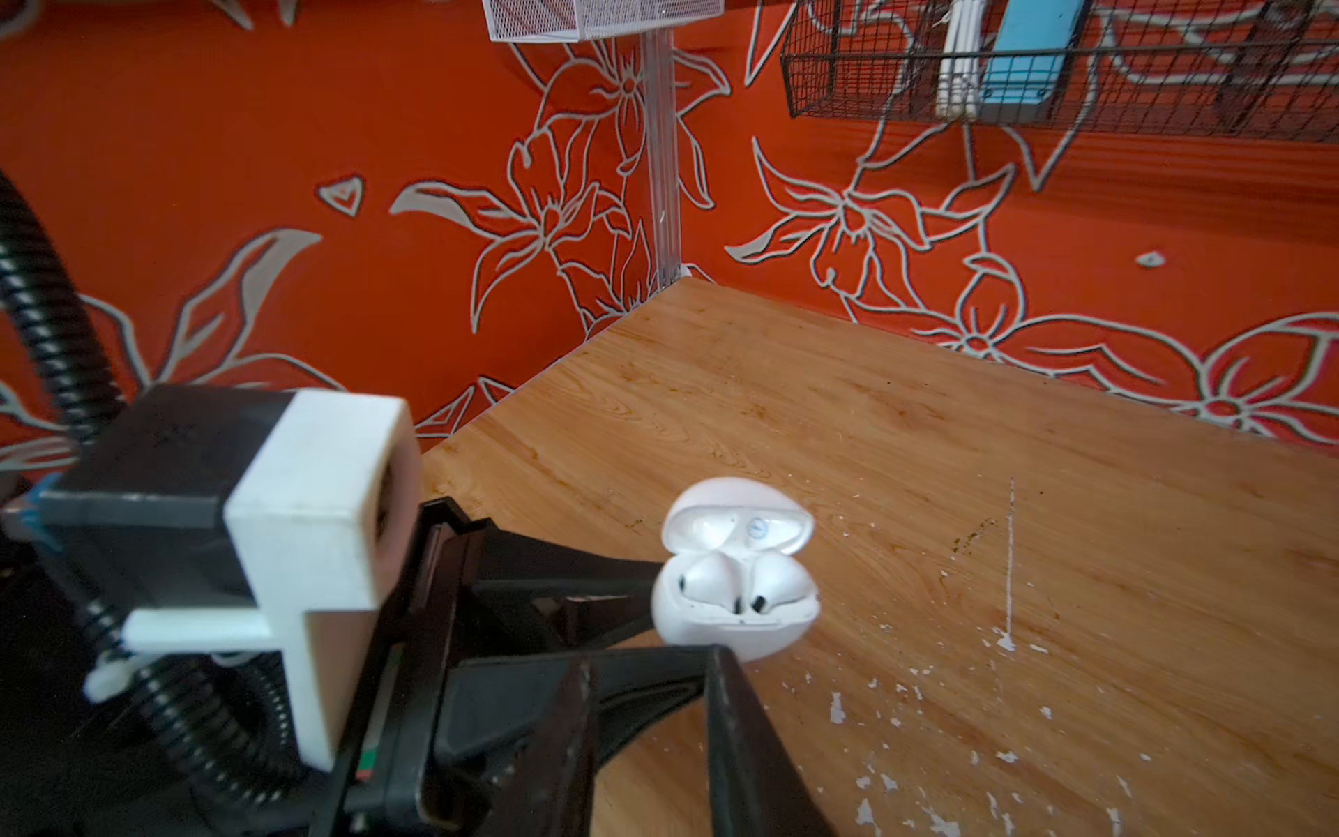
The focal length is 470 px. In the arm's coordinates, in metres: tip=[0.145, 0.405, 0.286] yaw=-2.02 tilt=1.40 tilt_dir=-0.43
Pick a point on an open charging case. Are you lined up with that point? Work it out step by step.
Open charging case: at (731, 622)
Going straight down, the gripper lands: below the image
Error right in the image: about 0.020 m
Error up in the image: about 0.024 m
Image right, in the arm's axes = (cos(yaw), sin(yaw)) = (cos(-2.02), sin(-2.02)) = (-0.434, -0.901)
Image up, in the arm's axes = (-sin(yaw), cos(yaw)) = (0.901, -0.434)
Move = error right * image right + error up * image up = 0.020 * (-0.434, -0.901) + 0.024 * (0.901, -0.434) = (0.013, -0.028) m
Goal = tip + move = (0.145, 0.405) + (0.013, -0.028) = (0.158, 0.377) m
Length of the move = sqrt(0.013^2 + (-0.028)^2) = 0.031 m
Lined up (within 0.02 m)? 0.031 >= 0.02, so no
